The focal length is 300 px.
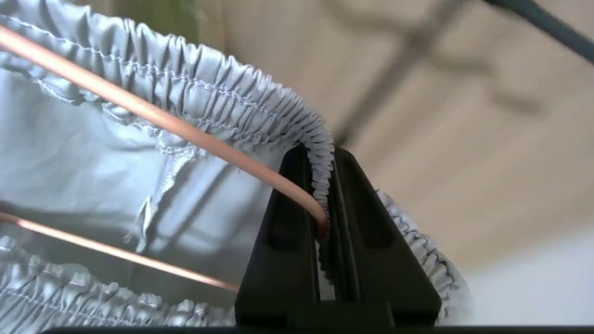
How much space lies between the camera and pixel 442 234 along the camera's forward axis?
1.035 m
